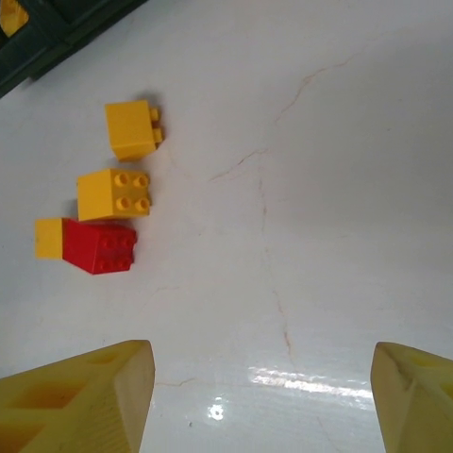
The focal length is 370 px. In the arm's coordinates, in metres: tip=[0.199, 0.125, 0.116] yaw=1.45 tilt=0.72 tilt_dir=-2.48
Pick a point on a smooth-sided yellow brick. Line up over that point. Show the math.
Smooth-sided yellow brick: at (48, 228)
Spot straight below the gripper: (373, 298)
Error right in the image ≈ -0.238 m
Error up in the image ≈ 0.035 m
Image right, in the arm's axes = (cos(yaw), sin(yaw)) = (cos(1.45), sin(1.45)) = (0.121, 0.993)
Image up, in the arm's axes = (-sin(yaw), cos(yaw)) = (-0.993, 0.121)
Move = error right × image right + error up × image up = -0.238 × (0.121, 0.993) + 0.035 × (-0.993, 0.121) = (-0.064, -0.232) m
New position = tip + move = (0.199, 0.125) + (-0.064, -0.232) = (0.135, -0.107) m
Distance to move = √((-0.064)² + (-0.232)²) = 0.241 m
Lined up already (within 0.02 m)? 0.241 ≥ 0.02, so no
